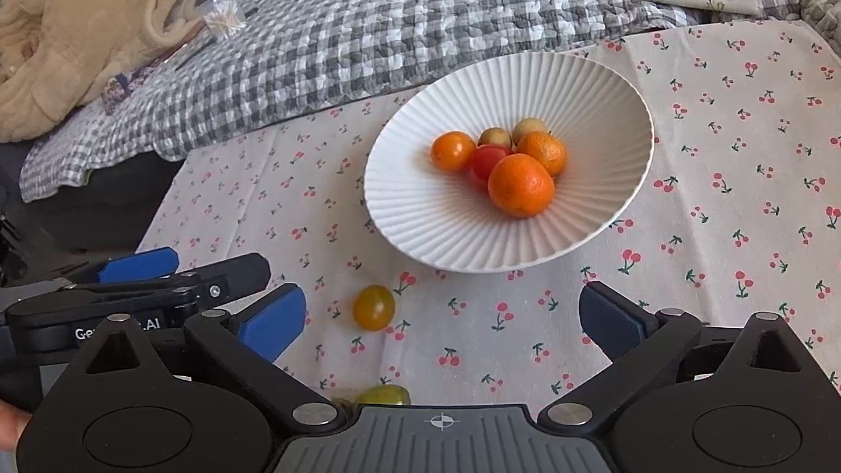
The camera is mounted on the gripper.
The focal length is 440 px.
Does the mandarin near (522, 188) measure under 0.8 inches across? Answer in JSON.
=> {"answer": false}
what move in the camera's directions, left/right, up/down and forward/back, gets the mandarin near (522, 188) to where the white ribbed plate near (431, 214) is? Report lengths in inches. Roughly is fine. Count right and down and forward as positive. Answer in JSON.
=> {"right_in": -2, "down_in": 1, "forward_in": 2}
